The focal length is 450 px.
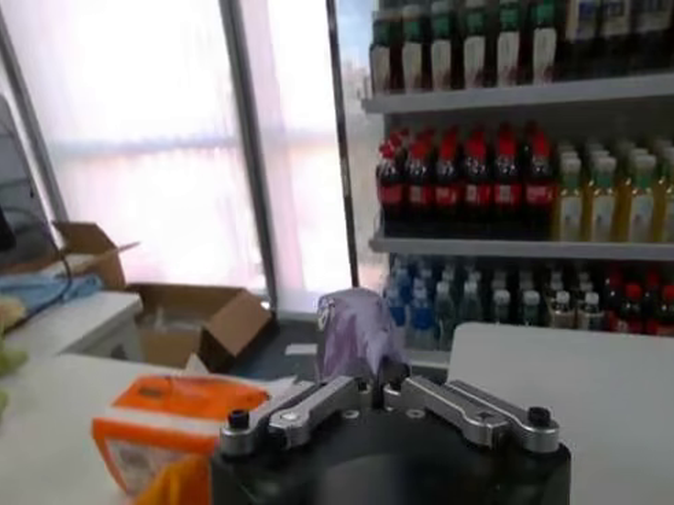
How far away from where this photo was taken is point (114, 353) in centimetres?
84.7

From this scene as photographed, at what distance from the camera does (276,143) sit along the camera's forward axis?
6.223 ft

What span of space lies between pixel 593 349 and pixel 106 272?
2210 millimetres

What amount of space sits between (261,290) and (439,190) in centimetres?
127.7

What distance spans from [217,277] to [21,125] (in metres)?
1.218

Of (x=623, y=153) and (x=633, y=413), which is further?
(x=623, y=153)

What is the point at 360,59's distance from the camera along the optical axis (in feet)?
5.089

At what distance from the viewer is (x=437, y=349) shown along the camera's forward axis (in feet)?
4.056

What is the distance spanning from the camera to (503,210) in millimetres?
1089

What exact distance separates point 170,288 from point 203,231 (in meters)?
0.368

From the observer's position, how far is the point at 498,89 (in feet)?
3.333

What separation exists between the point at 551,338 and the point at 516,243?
524 mm

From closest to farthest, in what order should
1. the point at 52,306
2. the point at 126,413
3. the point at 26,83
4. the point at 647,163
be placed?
1. the point at 126,413
2. the point at 52,306
3. the point at 647,163
4. the point at 26,83

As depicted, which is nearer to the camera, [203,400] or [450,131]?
[203,400]

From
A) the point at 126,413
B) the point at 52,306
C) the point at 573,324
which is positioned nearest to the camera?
the point at 126,413

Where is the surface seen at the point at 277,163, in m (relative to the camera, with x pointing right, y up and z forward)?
(-0.249, 0.373, 1.928)

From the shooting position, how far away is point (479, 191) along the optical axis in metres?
1.088

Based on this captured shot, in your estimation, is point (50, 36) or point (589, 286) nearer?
point (589, 286)

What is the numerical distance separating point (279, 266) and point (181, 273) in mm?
536

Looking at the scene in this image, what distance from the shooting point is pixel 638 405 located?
474mm

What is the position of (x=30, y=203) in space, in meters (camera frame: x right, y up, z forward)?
(-1.579, 0.251, 2.353)

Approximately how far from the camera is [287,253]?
2070mm

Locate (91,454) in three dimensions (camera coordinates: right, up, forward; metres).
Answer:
(-0.268, -0.220, 0.491)
